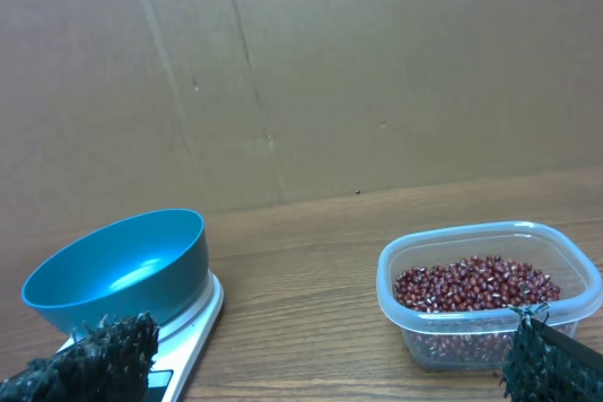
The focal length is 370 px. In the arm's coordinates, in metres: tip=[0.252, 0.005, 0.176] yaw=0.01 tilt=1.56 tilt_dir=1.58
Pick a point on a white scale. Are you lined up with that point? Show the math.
White scale: pixel (185, 331)
Going straight down, the gripper lands: below the picture
Gap right in the picture: about -0.181 m
Gap up in the picture: about 0.196 m
Picture right, in the arm's axes = (cos(yaw), sin(yaw)) = (cos(0.01), sin(0.01)) = (1.000, 0.010)
Picture up, in the arm's axes = (-sin(yaw), cos(yaw)) = (-0.010, 1.000)
Move = gap right * picture right + gap up * picture up = -0.181 * (1.000, 0.010) + 0.196 * (-0.010, 1.000) = (-0.183, 0.194) m
New position = tip + move = (0.252, 0.005) + (-0.183, 0.194) = (0.069, 0.199) m
Distance to move = sqrt((-0.183)^2 + 0.194^2) = 0.267 m
Lined up (within 0.02 m)? 0.267 >= 0.02, so no
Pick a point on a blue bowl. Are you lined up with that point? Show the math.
Blue bowl: pixel (130, 270)
Going straight down, the gripper lands: below the picture
Gap right in the picture: about -0.276 m
Gap up in the picture: about 0.284 m
Picture right, in the arm's axes = (cos(yaw), sin(yaw)) = (cos(0.01), sin(0.01)) = (1.000, 0.010)
Picture up, in the arm's axes = (-sin(yaw), cos(yaw)) = (-0.010, 1.000)
Move = gap right * picture right + gap up * picture up = -0.276 * (1.000, 0.010) + 0.284 * (-0.010, 1.000) = (-0.279, 0.281) m
New position = tip + move = (0.252, 0.005) + (-0.279, 0.281) = (-0.027, 0.286) m
Distance to move = sqrt((-0.279)^2 + 0.281^2) = 0.396 m
Lined up (within 0.02 m)? 0.396 >= 0.02, so no
